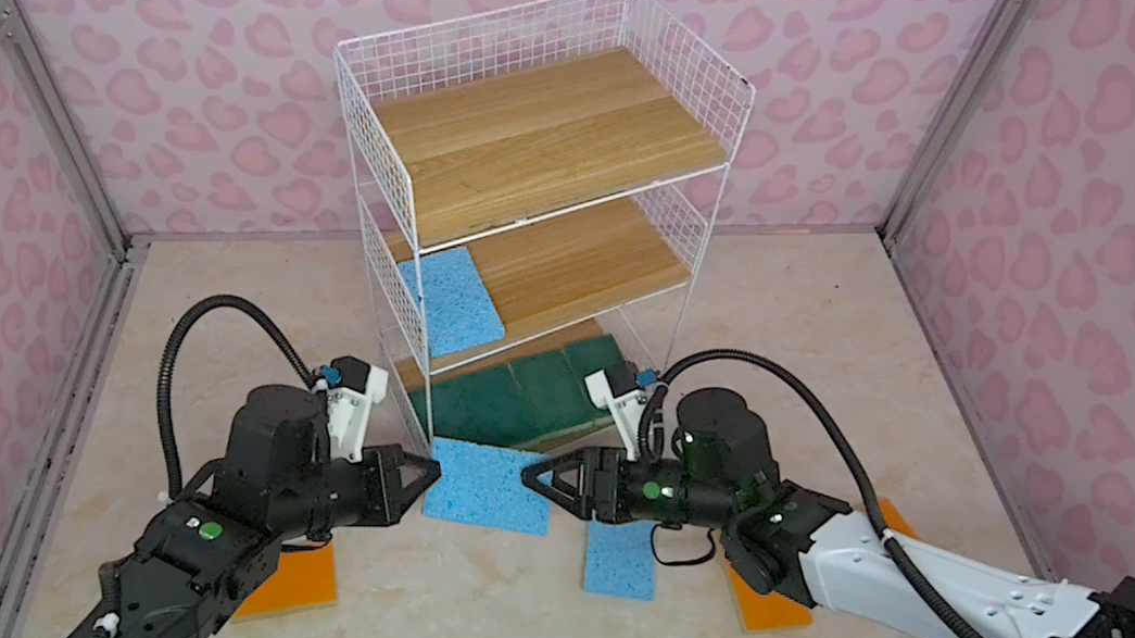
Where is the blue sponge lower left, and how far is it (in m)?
(459, 309), 0.804 m
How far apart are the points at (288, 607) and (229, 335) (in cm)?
39.8
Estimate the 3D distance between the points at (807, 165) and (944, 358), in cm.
33.1
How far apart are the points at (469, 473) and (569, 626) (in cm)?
23.1
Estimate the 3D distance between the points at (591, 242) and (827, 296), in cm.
48.4
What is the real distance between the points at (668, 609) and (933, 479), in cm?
37.5
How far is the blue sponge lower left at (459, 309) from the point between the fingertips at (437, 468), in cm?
15.6
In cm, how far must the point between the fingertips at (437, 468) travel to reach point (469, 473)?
3.1
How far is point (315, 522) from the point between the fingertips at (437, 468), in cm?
15.2
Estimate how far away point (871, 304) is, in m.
1.150
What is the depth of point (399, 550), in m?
0.918
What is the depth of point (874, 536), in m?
0.583
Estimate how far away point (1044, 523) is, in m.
0.967
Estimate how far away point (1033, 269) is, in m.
0.989
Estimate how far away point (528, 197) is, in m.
0.685
